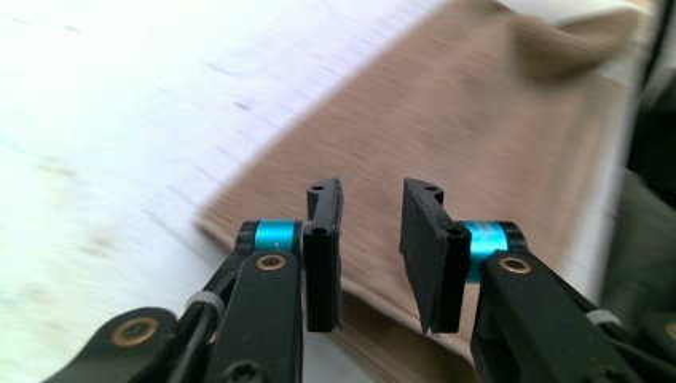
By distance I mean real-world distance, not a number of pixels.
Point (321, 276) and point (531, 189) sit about 21.3 centimeters from each other.
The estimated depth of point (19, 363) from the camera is 14.8 centimeters.
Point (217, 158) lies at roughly 22.3 centimeters from the camera.
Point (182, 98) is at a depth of 24.9 centimeters.
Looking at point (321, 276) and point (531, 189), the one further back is point (531, 189).
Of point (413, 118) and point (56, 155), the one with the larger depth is point (413, 118).
